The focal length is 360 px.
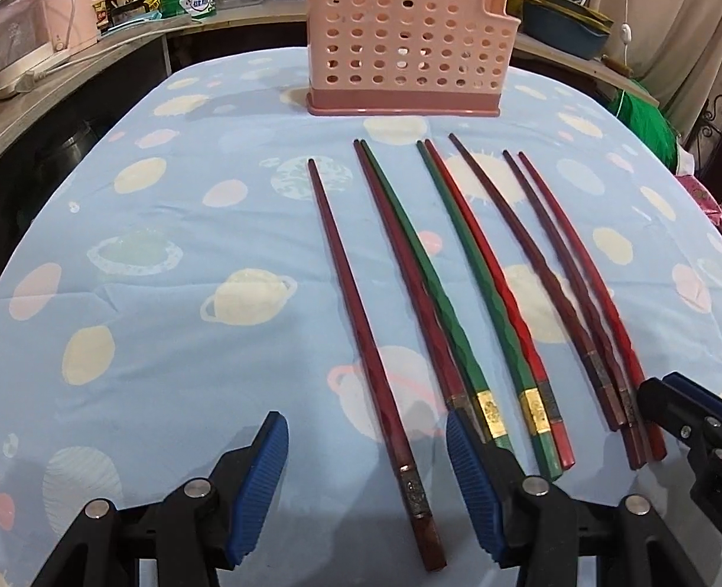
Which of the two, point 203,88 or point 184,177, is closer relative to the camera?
point 184,177

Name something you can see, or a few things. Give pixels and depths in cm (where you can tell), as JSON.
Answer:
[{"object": "pink appliance", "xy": [69, 15]}, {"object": "pink perforated utensil basket", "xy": [406, 37], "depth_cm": 24.1}, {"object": "blue planet-print tablecloth", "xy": [140, 304], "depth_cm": 15.9}]

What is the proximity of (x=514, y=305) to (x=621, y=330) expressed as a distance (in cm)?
6.8

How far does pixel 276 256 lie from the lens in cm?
18.2

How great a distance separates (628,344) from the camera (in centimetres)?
15.5

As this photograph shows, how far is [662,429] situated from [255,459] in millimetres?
186

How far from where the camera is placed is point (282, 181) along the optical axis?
0.729 feet

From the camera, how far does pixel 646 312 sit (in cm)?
17.2

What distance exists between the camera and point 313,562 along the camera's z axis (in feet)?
0.318

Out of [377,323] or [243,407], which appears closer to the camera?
[243,407]

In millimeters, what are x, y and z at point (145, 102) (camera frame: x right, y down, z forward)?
(-260, -237, 340)

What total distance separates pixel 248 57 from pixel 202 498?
555 mm

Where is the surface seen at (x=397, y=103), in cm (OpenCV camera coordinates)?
(3.1, -16.7, 28.7)

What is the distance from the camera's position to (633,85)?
1.986 feet

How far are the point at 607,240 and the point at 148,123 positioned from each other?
1.367 ft

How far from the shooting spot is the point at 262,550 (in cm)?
9.8

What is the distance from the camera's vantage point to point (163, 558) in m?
0.048

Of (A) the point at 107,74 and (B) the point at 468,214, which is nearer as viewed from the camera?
(B) the point at 468,214
